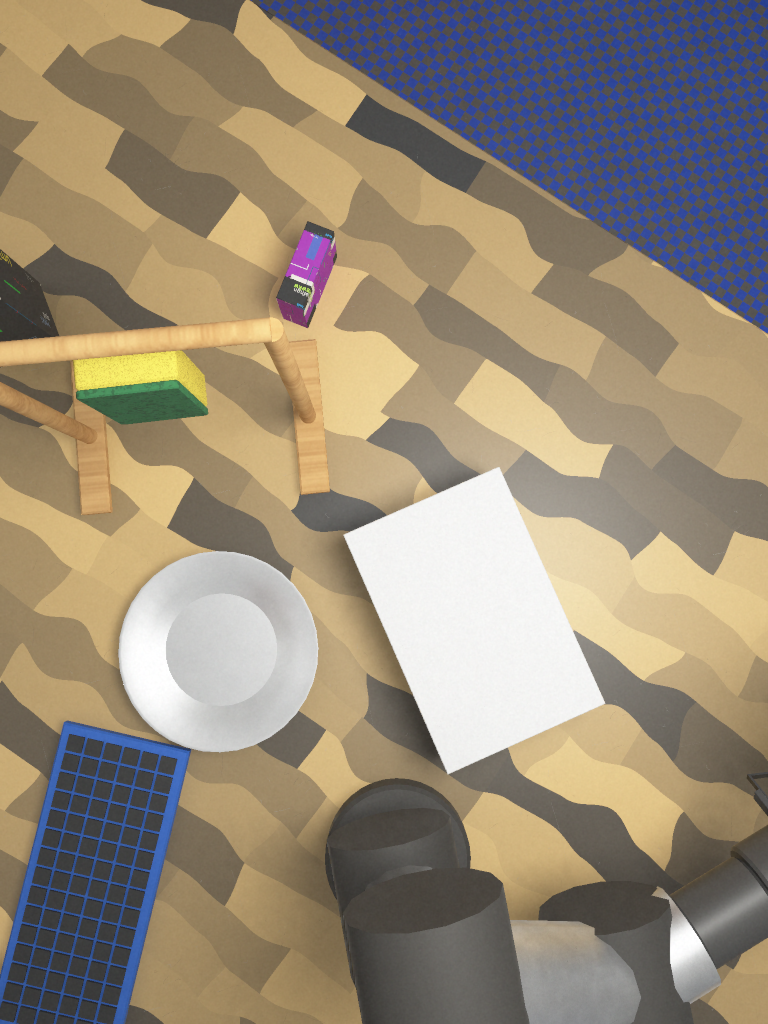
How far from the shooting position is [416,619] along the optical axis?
842 millimetres

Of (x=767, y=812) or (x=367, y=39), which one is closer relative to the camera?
(x=767, y=812)

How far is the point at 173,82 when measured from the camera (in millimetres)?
963

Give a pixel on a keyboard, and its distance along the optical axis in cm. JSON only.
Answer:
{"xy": [91, 878], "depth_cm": 89.4}

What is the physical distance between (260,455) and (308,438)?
55 millimetres

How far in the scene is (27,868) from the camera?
35.23 inches

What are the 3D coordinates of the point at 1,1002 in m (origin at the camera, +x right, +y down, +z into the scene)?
(-0.375, 0.481, 0.882)

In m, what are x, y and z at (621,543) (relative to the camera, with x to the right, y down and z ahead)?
(0.247, 0.033, 0.935)

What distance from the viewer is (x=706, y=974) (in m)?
0.709

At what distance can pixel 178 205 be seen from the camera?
95.5 cm

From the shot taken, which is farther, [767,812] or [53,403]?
[53,403]

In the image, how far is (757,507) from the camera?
0.939 metres

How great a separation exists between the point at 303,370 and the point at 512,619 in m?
0.333

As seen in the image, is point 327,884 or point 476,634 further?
point 327,884

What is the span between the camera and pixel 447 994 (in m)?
0.548

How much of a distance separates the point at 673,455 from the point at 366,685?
0.400m

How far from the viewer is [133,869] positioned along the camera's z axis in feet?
2.936

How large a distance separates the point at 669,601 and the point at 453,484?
0.834 feet

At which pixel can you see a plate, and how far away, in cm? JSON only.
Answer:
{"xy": [218, 651], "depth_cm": 92.0}
